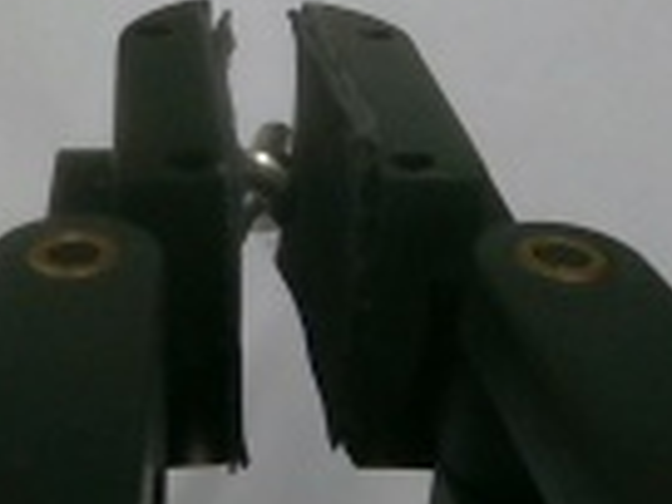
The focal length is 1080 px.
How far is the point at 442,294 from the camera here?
89 mm

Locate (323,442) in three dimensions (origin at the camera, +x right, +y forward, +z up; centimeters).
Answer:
(-0.2, 16.6, -2.9)

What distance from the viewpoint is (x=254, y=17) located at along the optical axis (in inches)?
6.89

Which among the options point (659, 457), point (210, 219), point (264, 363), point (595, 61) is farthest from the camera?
point (595, 61)

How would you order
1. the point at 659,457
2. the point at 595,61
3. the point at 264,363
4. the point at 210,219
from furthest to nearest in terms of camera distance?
the point at 595,61, the point at 264,363, the point at 210,219, the point at 659,457

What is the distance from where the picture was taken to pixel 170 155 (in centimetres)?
8.8

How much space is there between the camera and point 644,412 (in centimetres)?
6.8

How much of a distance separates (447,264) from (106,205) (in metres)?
0.03

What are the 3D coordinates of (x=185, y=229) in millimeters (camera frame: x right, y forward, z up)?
(-12, 85, 2)

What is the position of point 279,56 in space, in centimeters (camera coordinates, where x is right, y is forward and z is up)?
(-1.0, 17.5, 3.2)

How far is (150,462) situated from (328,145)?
0.143 feet

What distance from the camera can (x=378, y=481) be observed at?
16.7 cm

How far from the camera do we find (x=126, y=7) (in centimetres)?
17.0

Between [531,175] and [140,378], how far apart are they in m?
0.12

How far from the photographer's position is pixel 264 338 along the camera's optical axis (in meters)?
0.17

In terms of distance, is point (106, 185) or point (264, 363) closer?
point (106, 185)

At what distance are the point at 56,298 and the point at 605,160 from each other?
0.13m

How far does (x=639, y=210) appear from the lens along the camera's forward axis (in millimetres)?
185

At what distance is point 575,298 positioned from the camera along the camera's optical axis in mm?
78

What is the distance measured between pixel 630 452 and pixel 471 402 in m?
0.02

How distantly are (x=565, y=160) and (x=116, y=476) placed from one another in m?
0.14

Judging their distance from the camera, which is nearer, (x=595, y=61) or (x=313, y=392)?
(x=313, y=392)

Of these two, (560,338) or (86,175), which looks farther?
(86,175)
